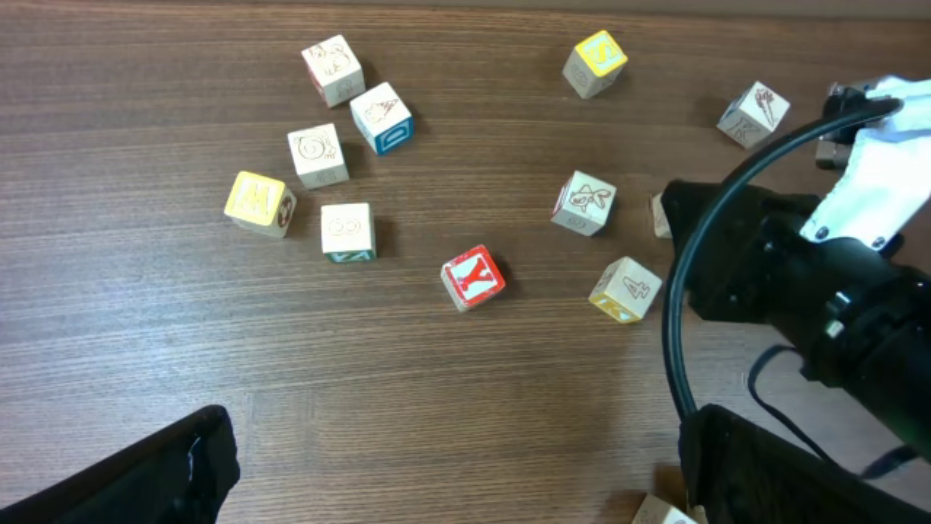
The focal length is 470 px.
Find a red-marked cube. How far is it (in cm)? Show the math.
Location: (470, 274)
Opposite edges: (449, 290), (495, 265)
Size in the image = sqrt((495 - 449)^2 + (290 - 265)^2) = 52 px
True size ≈ 3.2 cm
Depth = focal length * true size / size in the image = 470 * 3.2 / 52 = 28.9 cm
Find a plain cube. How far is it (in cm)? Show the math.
Location: (383, 117)
Opposite edges: (365, 92), (399, 142)
Size in the image = sqrt((399 - 365)^2 + (142 - 92)^2) = 60 px
True size ≈ 3.9 cm
Depth = focal length * true size / size in the image = 470 * 3.9 / 60 = 30.6 cm
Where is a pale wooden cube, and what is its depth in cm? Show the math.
Location: (259, 203)
Opposite edges: (253, 231), (269, 178)
Size in the image = sqrt((269 - 253)^2 + (231 - 178)^2) = 55 px
True size ≈ 3.5 cm
Depth = focal length * true size / size in the image = 470 * 3.5 / 55 = 29.9 cm
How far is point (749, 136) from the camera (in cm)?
35.1
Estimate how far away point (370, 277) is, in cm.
31.6
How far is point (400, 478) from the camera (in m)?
0.29
